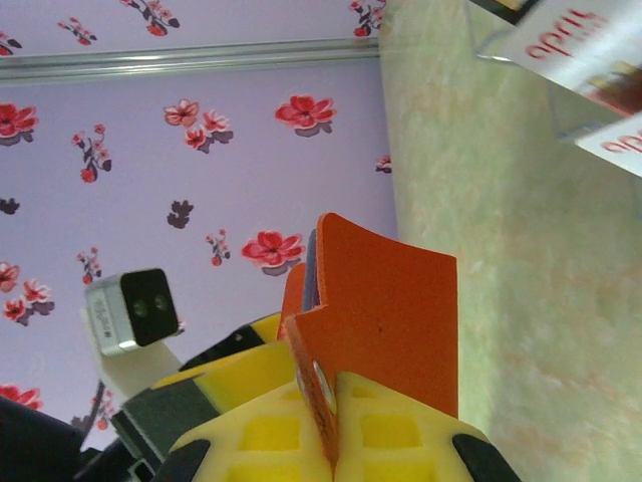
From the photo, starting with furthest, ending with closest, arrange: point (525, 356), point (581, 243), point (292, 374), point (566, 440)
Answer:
1. point (525, 356)
2. point (566, 440)
3. point (581, 243)
4. point (292, 374)

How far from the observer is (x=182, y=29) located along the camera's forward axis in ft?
2.294

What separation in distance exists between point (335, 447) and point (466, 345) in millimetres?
362

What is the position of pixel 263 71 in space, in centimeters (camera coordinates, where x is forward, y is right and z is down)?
(77.9, -12.1, -34.0)

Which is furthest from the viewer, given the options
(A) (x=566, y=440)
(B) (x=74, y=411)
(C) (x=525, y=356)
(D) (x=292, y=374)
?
(B) (x=74, y=411)

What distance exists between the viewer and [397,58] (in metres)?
0.573

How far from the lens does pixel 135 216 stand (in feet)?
2.459

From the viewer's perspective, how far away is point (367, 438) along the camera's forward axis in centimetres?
7.0

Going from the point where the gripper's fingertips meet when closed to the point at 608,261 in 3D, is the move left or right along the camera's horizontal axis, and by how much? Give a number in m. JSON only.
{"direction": "right", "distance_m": 0.140}

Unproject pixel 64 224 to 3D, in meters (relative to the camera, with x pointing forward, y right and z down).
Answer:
(0.746, -0.500, -0.033)

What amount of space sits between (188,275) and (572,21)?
28.91 inches

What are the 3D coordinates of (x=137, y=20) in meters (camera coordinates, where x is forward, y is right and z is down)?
(0.669, -0.322, -0.383)

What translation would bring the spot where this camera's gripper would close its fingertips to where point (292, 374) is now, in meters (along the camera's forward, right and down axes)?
(0.062, -0.014, 0.016)

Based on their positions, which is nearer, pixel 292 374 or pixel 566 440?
pixel 292 374

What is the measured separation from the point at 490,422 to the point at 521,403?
70 millimetres

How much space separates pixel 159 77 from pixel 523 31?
82.7 centimetres

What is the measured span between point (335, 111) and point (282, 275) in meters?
0.338

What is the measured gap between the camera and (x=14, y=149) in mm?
758

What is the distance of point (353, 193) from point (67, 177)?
1.832 ft

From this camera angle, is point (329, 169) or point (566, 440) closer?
point (566, 440)

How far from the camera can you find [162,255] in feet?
2.437

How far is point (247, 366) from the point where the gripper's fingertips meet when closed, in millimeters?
66

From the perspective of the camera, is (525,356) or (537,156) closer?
(537,156)

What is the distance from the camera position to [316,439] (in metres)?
0.064

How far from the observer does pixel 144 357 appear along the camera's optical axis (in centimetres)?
22.5

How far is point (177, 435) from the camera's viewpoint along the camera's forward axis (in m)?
0.144

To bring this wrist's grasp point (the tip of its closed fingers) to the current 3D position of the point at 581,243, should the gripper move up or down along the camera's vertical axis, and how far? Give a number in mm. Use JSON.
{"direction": "up", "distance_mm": 35}
